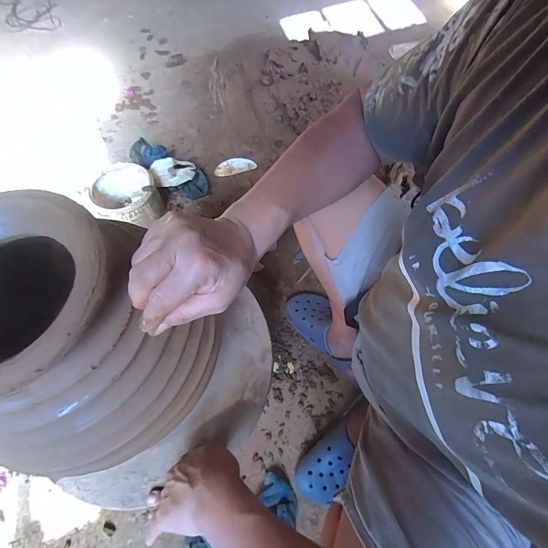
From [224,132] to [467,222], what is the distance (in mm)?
1052

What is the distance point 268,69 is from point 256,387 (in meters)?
1.095

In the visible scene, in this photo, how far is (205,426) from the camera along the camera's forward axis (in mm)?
488

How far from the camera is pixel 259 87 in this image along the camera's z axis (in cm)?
112.7

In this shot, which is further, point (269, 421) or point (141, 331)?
point (269, 421)

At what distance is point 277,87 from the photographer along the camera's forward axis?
111.7 cm

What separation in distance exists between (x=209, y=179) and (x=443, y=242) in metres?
0.899

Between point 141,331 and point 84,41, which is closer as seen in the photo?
point 141,331

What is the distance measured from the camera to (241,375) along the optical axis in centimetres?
51.7

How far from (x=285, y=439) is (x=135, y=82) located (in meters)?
1.390

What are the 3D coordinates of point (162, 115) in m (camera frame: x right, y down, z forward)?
(-0.414, -0.590, 1.155)

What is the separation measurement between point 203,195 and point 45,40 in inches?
48.65

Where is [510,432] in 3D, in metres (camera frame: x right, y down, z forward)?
(0.141, 0.095, 0.189)

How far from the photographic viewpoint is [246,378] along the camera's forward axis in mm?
514

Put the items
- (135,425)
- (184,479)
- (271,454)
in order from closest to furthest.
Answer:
(135,425) < (184,479) < (271,454)

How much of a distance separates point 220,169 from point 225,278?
0.860 m

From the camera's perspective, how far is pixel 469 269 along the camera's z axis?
0.216 m

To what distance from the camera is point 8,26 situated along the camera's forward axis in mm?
1374

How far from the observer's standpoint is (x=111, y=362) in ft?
0.885

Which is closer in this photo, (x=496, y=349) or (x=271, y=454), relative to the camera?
(x=496, y=349)

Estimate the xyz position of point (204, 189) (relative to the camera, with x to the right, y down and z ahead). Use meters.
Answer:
(-0.224, -0.271, 0.999)

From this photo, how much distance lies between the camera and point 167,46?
51.62 inches

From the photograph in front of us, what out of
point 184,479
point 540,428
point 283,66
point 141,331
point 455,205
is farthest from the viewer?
point 283,66
